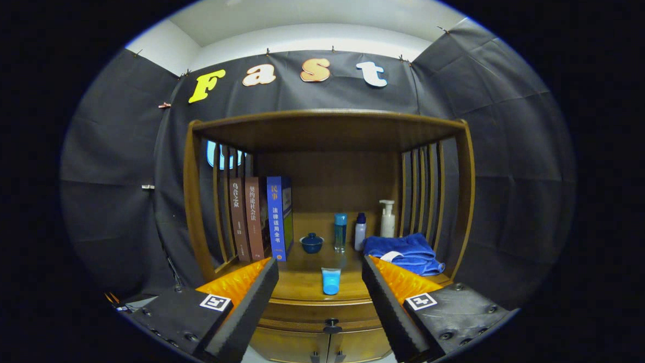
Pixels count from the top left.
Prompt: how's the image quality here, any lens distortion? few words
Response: Strong fisheye distortion, dark rounded corners, fairly soft detail

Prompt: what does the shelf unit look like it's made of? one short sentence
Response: The shelf unit looks like it's made of brown wood.

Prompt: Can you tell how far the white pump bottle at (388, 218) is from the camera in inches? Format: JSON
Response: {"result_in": 21.0}

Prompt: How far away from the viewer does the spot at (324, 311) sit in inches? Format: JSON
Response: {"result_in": 10.6}

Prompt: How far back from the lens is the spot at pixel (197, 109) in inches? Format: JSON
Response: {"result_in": 35.6}

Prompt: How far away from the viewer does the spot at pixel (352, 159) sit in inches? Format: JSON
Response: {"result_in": 24.7}

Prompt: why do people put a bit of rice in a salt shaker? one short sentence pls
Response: The rice absorbs moisture so the salt doesn't clump.

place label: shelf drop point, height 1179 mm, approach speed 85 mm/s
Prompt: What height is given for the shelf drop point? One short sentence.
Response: The shelf drop point height is given as 1179 mm.

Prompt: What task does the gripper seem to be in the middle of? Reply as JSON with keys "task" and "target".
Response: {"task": "reaching toward or placing an item on the wooden shelf", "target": "small light blue container"}

